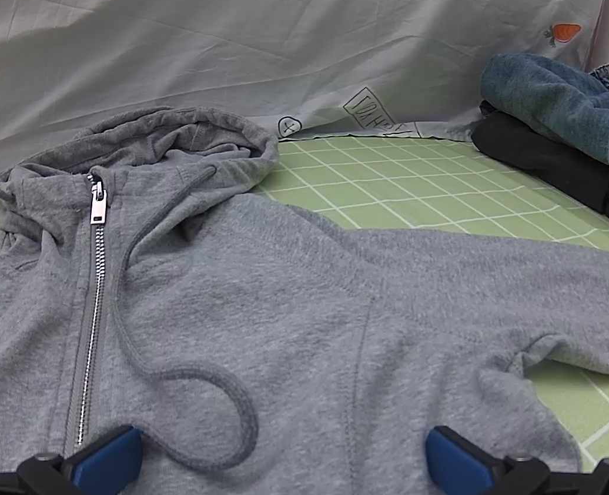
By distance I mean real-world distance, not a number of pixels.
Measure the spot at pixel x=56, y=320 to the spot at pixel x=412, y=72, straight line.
About 47.2 centimetres
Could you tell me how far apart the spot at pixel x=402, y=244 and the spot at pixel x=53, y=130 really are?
About 37.7 centimetres
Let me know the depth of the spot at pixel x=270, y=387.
About 16.0 centimetres
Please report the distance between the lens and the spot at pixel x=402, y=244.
About 26.7 centimetres
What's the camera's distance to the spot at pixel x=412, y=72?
About 49.6 centimetres
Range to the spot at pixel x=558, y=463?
About 11.4 centimetres
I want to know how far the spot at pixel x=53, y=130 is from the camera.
About 40.3 centimetres
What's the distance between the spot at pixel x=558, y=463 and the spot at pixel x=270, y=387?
About 11.0 centimetres
